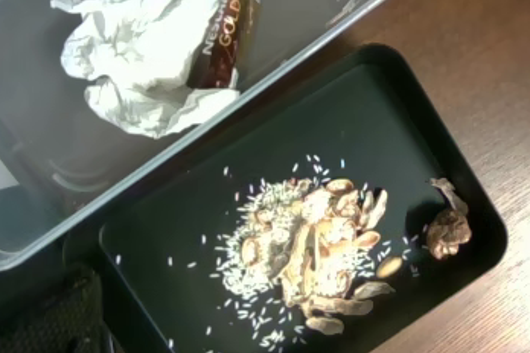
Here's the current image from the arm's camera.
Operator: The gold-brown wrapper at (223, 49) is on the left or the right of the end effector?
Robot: left
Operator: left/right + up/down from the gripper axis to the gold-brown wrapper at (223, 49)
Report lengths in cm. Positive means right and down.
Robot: (-7.5, 2.9)
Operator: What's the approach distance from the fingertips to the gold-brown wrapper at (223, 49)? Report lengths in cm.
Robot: 24.7
